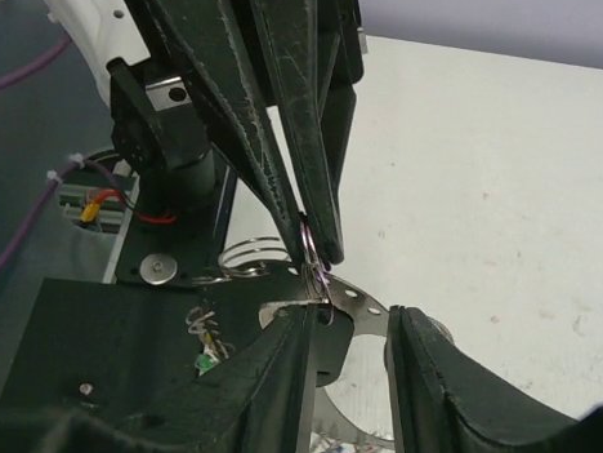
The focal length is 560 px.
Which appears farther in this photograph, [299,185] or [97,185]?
[97,185]

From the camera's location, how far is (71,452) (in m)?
0.033

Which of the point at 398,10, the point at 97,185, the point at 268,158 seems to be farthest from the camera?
the point at 398,10

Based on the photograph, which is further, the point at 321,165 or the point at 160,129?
the point at 160,129

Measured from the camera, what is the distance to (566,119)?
2.032 feet

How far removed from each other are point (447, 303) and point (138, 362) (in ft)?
0.838

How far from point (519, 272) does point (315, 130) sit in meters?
0.407

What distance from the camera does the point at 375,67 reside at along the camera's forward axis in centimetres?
64.5

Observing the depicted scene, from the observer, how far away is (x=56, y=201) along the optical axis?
0.512 meters

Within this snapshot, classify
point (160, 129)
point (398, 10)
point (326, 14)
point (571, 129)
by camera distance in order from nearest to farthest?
point (326, 14) < point (160, 129) < point (571, 129) < point (398, 10)

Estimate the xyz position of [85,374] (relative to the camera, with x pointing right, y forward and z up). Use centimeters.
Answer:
(-15.7, 42.4, -10.9)

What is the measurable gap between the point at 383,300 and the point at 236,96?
0.353 meters

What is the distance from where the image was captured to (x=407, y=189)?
546 mm

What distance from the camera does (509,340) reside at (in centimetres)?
45.9

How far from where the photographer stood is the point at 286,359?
0.346 feet

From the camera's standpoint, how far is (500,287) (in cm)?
48.7

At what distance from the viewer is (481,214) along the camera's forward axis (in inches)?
21.02

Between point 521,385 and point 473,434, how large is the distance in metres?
0.421

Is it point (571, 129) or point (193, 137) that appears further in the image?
point (571, 129)

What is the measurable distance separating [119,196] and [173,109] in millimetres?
135

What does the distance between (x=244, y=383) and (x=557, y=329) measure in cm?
44.7

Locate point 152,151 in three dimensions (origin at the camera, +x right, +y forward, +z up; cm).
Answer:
(-10.3, 41.2, 5.2)

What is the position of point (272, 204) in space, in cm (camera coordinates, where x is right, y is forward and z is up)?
(-0.7, 14.9, 0.6)
